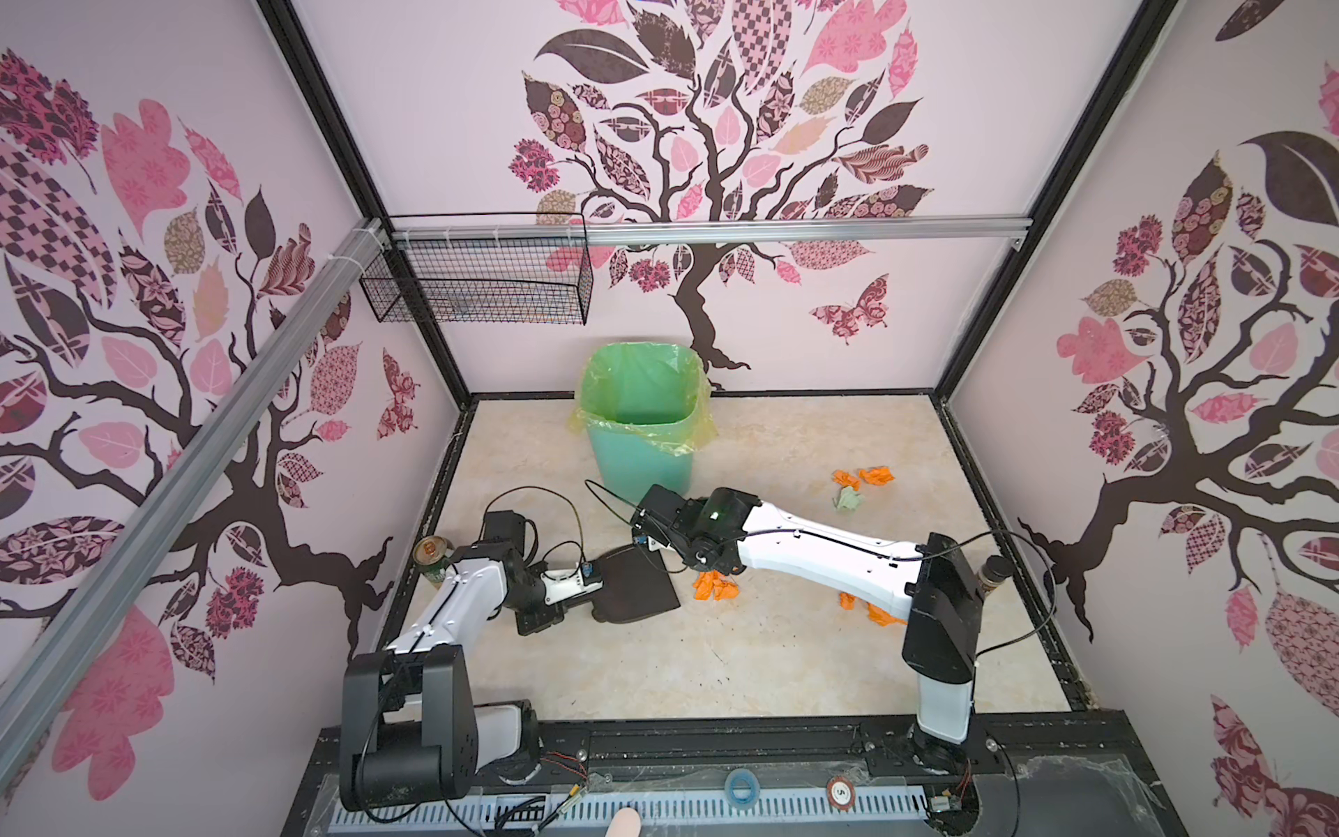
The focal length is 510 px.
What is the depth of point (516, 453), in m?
1.130
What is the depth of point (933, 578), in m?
0.528
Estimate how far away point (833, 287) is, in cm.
107.2
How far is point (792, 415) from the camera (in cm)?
120.5
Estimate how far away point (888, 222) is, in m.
0.950
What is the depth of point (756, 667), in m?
0.851
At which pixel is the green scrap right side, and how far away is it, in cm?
(849, 499), 103.0 cm
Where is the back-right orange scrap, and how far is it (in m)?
(880, 475), 1.078 m
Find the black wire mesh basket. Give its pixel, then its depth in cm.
(539, 280), 81.4 cm
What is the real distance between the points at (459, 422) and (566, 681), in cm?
70.8
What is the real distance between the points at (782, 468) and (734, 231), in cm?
49.5
